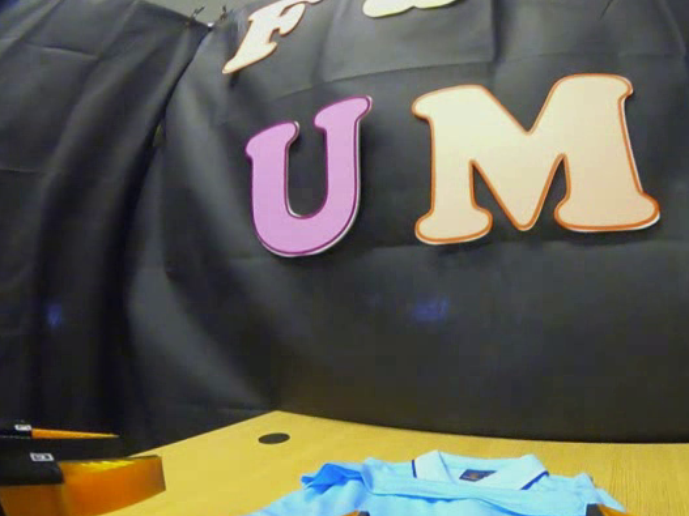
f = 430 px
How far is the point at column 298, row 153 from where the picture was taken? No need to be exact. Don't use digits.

Seventy-nine centimetres.

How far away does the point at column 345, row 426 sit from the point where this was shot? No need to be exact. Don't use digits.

Sixty-nine centimetres.

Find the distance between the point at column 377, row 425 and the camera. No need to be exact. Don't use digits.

Sixty-eight centimetres.

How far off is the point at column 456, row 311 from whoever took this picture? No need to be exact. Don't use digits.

Sixty-one centimetres.

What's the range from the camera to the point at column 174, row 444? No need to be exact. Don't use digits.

Sixty-two centimetres.

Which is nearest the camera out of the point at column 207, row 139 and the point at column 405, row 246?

The point at column 405, row 246.

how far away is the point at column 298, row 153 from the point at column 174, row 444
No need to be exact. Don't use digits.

Sixty-three centimetres.

